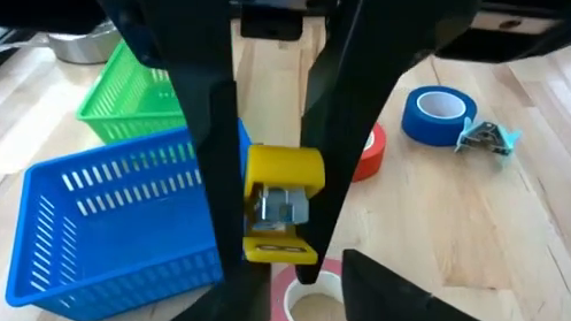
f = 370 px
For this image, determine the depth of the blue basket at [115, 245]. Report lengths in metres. 0.276
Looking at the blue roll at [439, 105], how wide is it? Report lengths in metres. 0.051
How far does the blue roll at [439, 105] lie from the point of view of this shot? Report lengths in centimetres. 34.9
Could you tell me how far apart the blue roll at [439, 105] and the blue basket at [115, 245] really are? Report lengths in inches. 12.2
